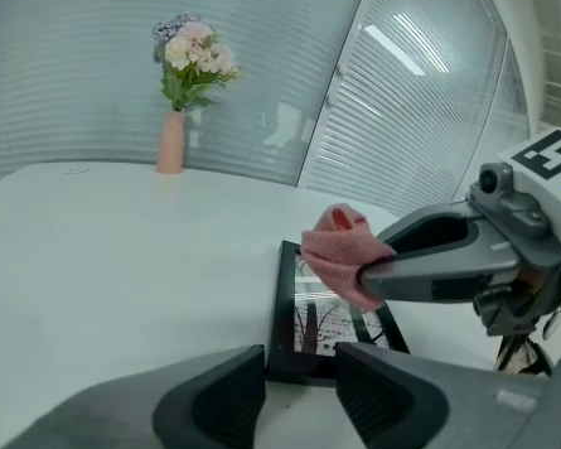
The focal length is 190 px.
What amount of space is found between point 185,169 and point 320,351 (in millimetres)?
479

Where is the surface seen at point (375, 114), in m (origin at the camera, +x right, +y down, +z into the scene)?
(0.307, -0.377, 0.553)

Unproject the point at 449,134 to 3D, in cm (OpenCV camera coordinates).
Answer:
(79.6, -46.1, 68.5)

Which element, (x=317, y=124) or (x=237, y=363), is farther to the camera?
(x=317, y=124)

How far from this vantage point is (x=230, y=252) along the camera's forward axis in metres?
0.194

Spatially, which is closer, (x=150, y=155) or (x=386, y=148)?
(x=150, y=155)

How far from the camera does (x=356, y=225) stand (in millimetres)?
119

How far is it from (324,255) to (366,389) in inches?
3.17

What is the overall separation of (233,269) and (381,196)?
744mm

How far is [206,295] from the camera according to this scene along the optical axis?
0.136 m

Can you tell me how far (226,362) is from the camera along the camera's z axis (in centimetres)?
7.8

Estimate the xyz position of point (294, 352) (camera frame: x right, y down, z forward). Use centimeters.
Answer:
(0.8, 7.8, 10.1)

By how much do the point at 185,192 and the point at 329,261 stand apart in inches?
11.21

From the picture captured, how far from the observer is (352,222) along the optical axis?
0.119 m

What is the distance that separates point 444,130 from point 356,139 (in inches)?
20.92

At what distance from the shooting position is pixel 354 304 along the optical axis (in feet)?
0.425

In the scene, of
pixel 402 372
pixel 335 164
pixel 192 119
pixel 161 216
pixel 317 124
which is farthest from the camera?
pixel 335 164

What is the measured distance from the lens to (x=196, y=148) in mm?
463

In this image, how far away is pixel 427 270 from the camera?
0.089 meters

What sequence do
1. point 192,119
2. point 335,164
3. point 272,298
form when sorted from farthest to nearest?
point 335,164, point 192,119, point 272,298

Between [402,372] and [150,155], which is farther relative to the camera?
[150,155]

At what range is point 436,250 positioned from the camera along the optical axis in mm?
96

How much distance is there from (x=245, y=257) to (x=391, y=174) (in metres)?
0.738
